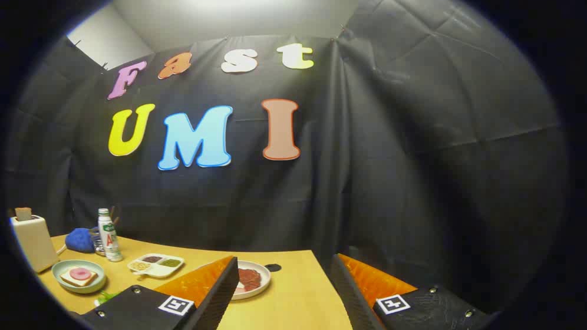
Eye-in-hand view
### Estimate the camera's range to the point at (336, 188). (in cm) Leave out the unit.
78.9

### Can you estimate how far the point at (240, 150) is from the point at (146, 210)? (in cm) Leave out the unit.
56.3

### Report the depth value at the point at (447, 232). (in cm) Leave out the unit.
45.7

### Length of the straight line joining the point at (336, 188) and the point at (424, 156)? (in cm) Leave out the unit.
38.8

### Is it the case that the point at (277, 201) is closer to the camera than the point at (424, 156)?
No

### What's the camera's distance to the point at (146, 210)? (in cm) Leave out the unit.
68.7

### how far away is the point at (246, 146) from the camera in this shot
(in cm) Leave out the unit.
80.6

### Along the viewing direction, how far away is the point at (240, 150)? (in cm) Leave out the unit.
79.9

